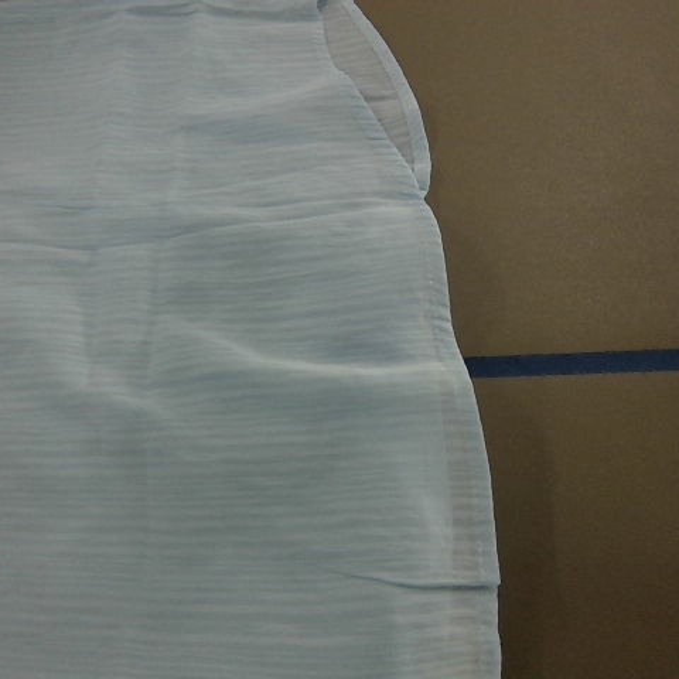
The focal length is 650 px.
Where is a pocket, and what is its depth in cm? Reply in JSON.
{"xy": [374, 85], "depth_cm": 35.9}
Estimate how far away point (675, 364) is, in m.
0.28
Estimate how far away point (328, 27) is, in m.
0.38
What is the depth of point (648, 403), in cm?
27.4
